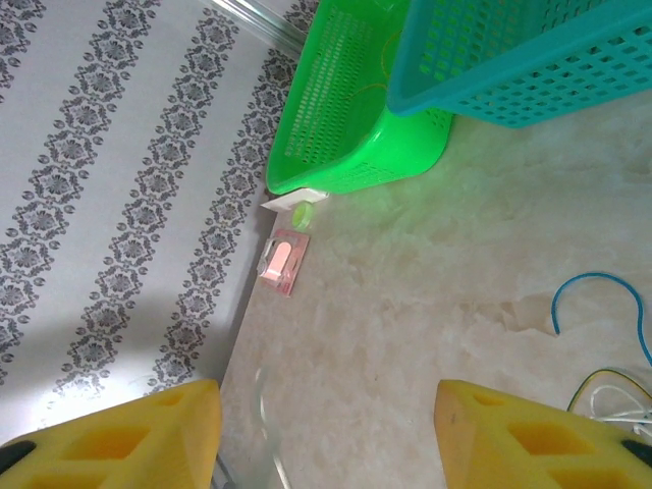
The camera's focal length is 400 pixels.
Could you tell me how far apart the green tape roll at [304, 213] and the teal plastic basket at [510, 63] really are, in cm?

Approximately 42.1cm.

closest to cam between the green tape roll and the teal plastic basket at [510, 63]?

The nearer one is the teal plastic basket.

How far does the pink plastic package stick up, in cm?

It stands 2.8cm high.

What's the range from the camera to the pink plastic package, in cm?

60.6cm, roughly.

